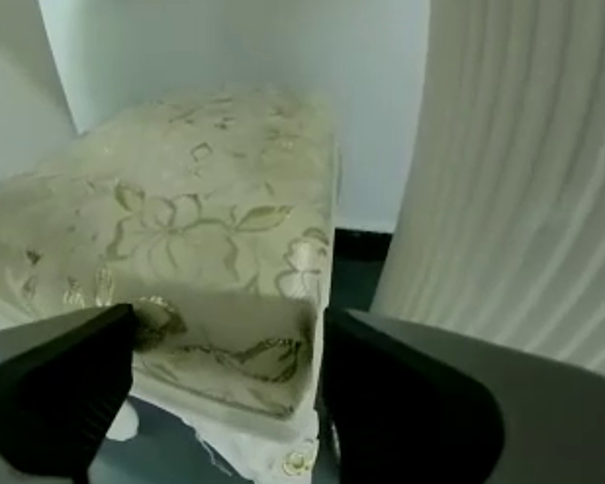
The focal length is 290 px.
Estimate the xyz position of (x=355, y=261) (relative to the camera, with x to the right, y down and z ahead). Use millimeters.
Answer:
(120, 45, 697)

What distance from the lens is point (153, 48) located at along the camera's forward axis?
1.319ft

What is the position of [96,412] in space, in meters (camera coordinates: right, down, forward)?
(-0.052, 0.051, 0.066)

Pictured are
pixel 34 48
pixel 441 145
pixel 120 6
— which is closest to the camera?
pixel 441 145

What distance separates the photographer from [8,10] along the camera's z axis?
0.151 meters

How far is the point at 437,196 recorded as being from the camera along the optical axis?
182mm

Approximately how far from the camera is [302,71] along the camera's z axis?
16.69 inches

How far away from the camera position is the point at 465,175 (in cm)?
15.3

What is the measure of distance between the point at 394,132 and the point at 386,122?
0.023 metres

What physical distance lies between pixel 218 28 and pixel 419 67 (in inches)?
12.90

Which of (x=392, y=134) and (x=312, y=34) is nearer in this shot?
(x=312, y=34)

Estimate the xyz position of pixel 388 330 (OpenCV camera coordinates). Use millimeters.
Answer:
(23, 23, 81)

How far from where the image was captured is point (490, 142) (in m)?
0.129

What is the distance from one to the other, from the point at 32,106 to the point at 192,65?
11.22 inches

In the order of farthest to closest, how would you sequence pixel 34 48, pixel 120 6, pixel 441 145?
pixel 120 6 → pixel 34 48 → pixel 441 145

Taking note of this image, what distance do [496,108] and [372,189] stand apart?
456 millimetres

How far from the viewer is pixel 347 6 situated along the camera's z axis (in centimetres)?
35.0

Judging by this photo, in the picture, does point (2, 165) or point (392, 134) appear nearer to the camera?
point (2, 165)

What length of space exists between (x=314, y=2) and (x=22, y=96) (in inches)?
16.67

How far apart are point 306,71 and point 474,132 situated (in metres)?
0.367

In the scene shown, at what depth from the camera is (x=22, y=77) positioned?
0.655 ft

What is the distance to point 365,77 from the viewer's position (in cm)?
42.3
